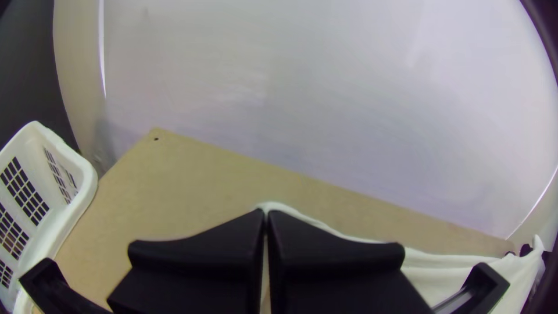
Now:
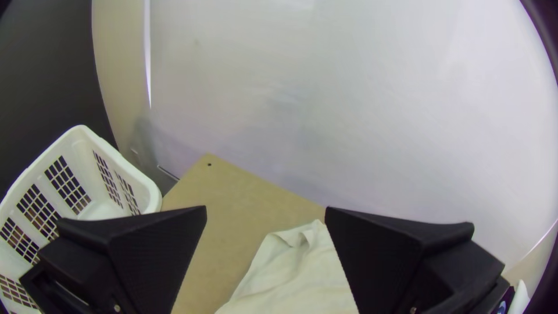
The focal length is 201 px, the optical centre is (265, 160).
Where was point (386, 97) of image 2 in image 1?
[362, 39]
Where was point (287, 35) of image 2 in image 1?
out of view
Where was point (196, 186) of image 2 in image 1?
[138, 163]
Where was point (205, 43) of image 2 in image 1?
[156, 14]
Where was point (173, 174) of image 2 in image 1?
hidden
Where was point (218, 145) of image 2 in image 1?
[175, 129]
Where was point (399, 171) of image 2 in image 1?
[389, 129]
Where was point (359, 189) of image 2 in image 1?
[344, 157]
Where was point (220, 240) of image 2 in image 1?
[164, 228]
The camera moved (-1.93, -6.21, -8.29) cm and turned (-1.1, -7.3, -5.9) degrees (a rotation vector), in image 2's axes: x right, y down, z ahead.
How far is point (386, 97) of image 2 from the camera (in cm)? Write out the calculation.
Match in image 1: (362, 39)
Lens distortion: too large to triangulate
Depth ~ 30.2 cm
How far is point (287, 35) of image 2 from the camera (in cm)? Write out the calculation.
Match in image 1: out of view, so can't triangulate
Depth ~ 31.5 cm
